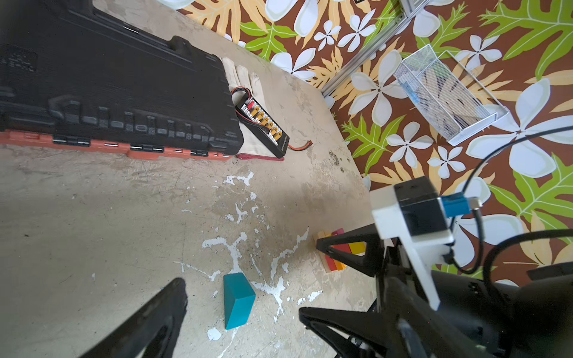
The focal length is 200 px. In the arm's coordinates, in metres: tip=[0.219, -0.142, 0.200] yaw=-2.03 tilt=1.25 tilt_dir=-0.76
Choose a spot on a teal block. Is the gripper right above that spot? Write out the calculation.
Teal block: at (237, 290)
Where the gripper would land: (161, 323)
Gap right in the picture ≈ 0.072 m
Gap up in the picture ≈ 0.035 m
Picture right, in the arm's axes = (cos(yaw), sin(yaw)) = (cos(-2.03), sin(-2.03)) = (-0.443, -0.896)
Picture up, in the arm's axes = (-sin(yaw), cos(yaw)) = (0.896, -0.443)
Move = gap right * picture right + gap up * picture up = 0.072 * (-0.443, -0.896) + 0.035 * (0.896, -0.443) = (-0.001, -0.080) m
New position = tip + move = (0.219, -0.142) + (-0.001, -0.080) = (0.218, -0.222) m
Length of the move = sqrt((-0.001)^2 + (-0.080)^2) = 0.080 m
Lined up (within 0.02 m)? 0.080 >= 0.02, so no
